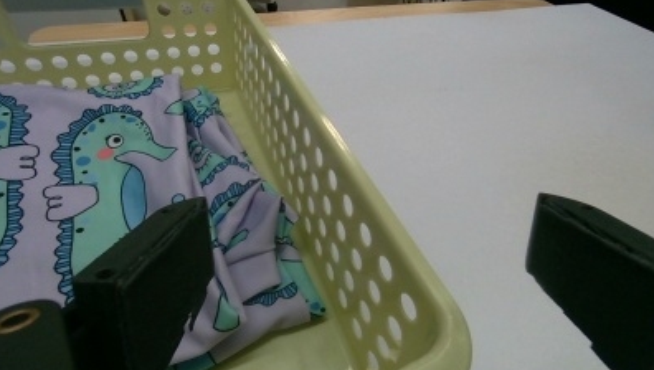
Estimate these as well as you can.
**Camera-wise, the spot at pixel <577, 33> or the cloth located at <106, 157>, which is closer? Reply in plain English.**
The cloth located at <106, 157> is nearer.

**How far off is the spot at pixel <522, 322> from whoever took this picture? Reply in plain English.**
I'd say 18.5 centimetres.

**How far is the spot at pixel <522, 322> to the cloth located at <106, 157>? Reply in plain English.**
About 23.9 centimetres.

